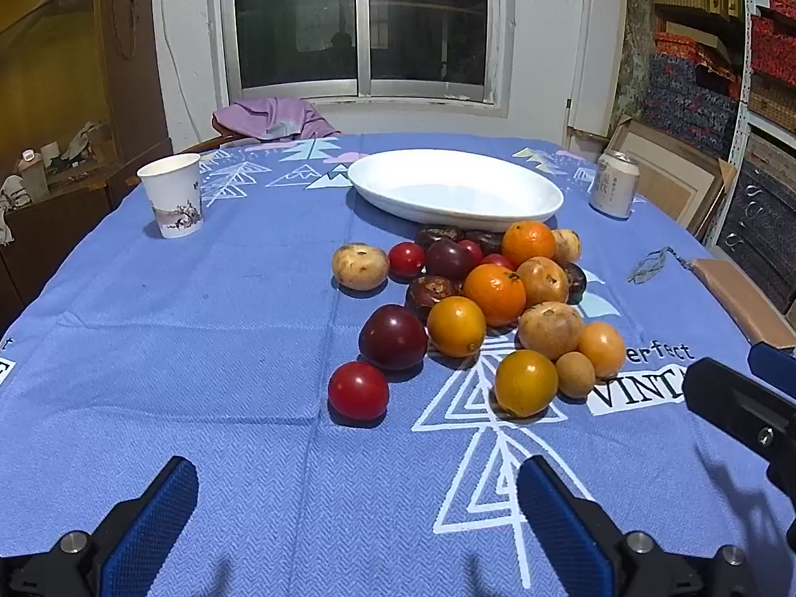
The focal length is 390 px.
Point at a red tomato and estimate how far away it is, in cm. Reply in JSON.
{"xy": [356, 387], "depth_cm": 20.0}
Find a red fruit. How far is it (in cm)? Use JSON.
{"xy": [406, 256], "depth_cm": 30.0}
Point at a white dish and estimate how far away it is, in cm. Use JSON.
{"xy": [451, 188], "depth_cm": 46.0}
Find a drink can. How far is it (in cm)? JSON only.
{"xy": [613, 188], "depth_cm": 41.1}
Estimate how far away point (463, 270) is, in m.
0.285
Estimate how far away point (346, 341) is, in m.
0.259
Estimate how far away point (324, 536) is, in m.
0.161
